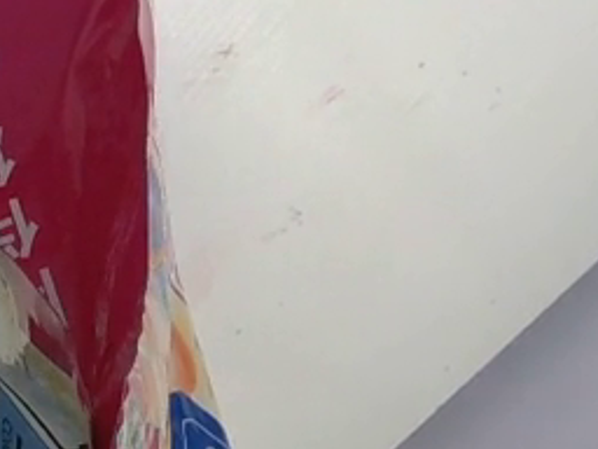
Distance from camera to pixel (80, 199): does it exceed 10cm?
Yes.
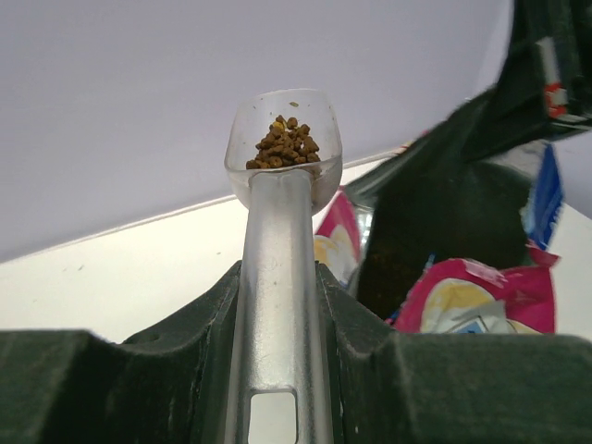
Distance from camera to pixel (400, 282): does it exceed 17cm?
Yes.
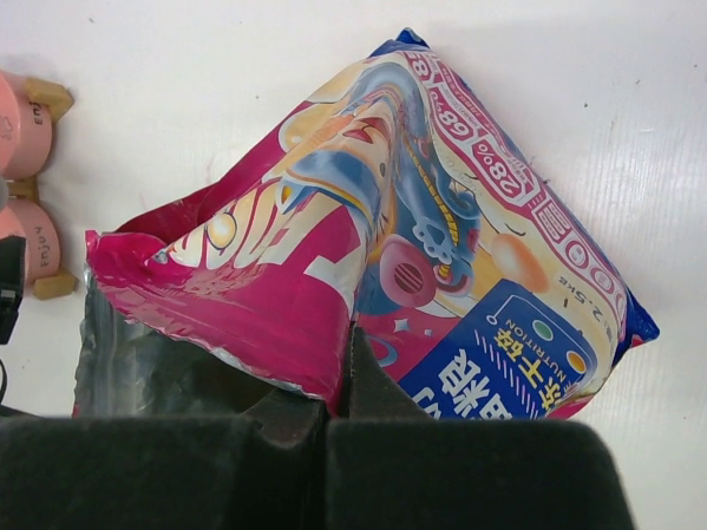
Distance from camera to pixel (129, 198): does it exceed 100cm?
No.
